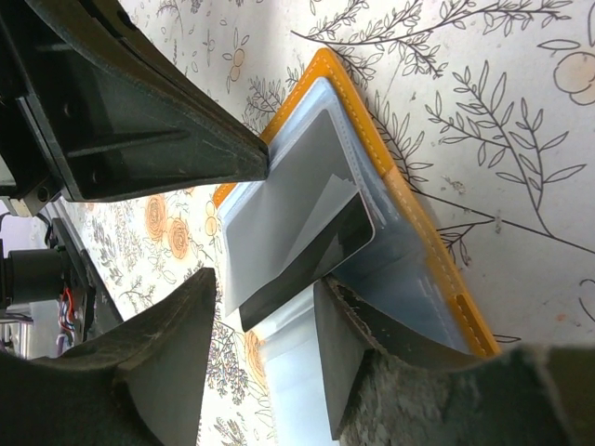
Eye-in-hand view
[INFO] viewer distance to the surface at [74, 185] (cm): 16
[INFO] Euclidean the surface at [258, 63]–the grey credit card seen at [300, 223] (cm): 9
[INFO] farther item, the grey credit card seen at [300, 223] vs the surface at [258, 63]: surface at [258, 63]
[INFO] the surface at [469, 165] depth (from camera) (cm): 12
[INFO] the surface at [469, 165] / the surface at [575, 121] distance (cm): 3
